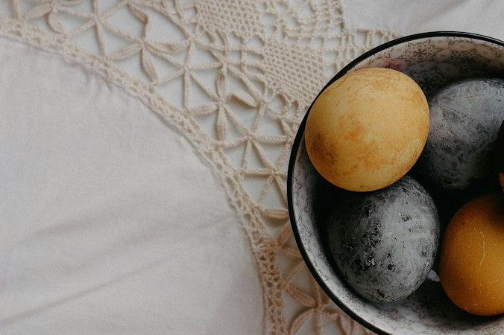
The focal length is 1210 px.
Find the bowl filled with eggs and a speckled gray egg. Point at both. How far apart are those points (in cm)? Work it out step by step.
Bowl filled with eggs: pixel (448, 190), depth ≈ 46.8 cm
Speckled gray egg: pixel (385, 240), depth ≈ 44.0 cm
Offset across the image ≈ 2.9 cm
Depth offset = 46.8 - 44.0 = 2.8 cm
Distance = √(offset across the image² + depth offset²) = √(2.9² + 2.8²) = 4.0 cm
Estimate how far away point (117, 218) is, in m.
0.519
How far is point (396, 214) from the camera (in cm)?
44.4
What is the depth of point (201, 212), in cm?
51.6
